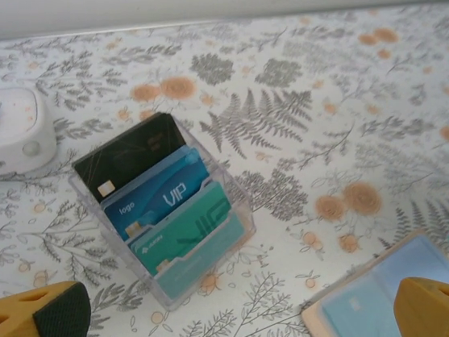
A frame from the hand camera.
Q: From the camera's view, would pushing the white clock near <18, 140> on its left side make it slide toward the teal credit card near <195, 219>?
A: Yes.
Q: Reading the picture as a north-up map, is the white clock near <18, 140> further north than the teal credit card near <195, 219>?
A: Yes.
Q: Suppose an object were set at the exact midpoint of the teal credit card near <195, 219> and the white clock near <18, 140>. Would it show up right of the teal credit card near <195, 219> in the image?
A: No.
